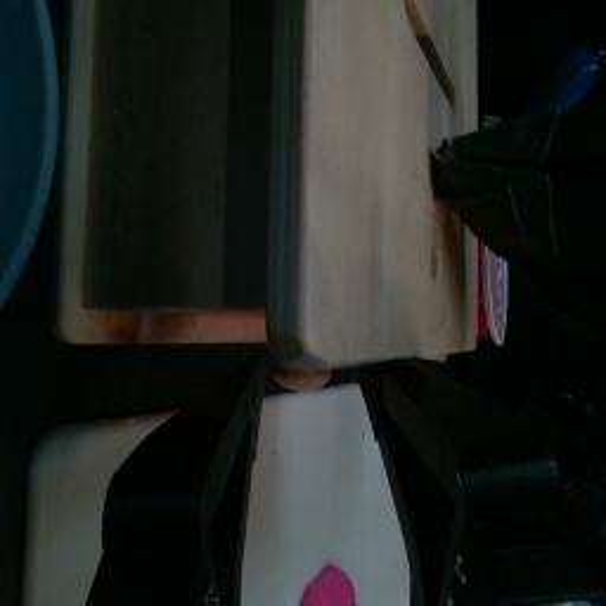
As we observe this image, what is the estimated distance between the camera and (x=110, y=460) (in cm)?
11.8

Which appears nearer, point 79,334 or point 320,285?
point 320,285

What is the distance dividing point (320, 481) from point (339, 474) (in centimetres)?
2.2

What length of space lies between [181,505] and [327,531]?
0.555 feet

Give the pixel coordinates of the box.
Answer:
[358,166]

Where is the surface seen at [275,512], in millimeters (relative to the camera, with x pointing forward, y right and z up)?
(182, -15, -76)

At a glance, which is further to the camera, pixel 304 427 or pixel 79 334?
pixel 304 427

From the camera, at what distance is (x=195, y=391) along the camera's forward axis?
0.15m

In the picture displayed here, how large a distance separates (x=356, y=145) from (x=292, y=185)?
0.02 m

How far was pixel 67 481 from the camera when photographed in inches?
4.26

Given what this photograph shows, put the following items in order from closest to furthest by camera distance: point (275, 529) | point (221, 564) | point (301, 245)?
point (301, 245) → point (221, 564) → point (275, 529)

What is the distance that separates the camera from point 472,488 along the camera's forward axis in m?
0.07

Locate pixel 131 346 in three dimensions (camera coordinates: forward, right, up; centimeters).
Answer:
(12.6, -5.9, -1.0)

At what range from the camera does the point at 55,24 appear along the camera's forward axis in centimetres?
10.8

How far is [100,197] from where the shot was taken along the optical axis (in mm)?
110

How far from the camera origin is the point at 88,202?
11.1 centimetres

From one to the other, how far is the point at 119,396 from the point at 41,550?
0.121ft

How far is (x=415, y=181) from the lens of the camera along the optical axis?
113 mm
